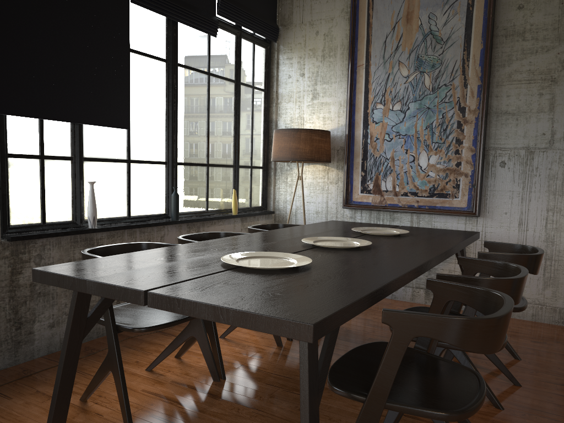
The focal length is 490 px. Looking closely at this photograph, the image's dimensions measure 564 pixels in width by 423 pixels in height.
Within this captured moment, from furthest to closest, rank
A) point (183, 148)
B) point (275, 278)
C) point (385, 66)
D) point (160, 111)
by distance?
1. point (385, 66)
2. point (183, 148)
3. point (160, 111)
4. point (275, 278)

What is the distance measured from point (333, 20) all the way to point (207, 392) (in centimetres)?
487

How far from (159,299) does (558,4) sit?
513cm

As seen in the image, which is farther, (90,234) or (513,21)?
(513,21)

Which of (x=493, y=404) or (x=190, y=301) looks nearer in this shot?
(x=190, y=301)

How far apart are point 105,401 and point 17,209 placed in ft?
5.43

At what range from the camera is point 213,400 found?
3258mm

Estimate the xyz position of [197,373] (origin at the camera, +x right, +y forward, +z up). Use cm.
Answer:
(-64, 369, -110)

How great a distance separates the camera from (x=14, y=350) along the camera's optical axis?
3725 mm

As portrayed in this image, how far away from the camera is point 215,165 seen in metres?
5.81

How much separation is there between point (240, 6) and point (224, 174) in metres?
2.00

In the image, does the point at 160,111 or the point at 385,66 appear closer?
the point at 160,111

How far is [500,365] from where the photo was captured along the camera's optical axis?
364 centimetres

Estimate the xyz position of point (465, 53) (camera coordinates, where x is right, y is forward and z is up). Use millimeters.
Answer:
(2032, 5400, 1926)

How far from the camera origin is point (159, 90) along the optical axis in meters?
4.95

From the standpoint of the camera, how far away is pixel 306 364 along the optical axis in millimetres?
1894

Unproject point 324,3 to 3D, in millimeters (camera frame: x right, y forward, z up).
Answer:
(540, 6256, 2874)

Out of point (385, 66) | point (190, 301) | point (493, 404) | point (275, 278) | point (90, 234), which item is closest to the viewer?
point (190, 301)

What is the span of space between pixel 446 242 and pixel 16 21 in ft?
12.1

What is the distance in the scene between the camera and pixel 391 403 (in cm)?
201

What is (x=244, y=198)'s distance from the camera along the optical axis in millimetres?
6399

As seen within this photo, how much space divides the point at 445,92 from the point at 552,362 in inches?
120

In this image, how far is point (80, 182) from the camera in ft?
13.8
